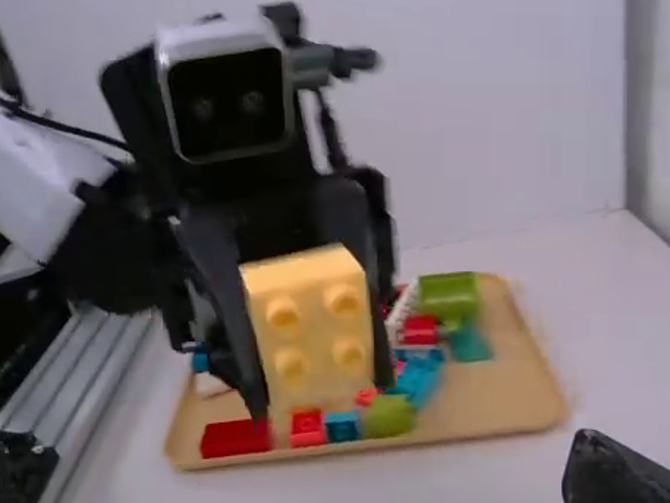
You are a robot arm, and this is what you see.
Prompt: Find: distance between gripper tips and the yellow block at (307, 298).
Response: Estimated at 61 mm.

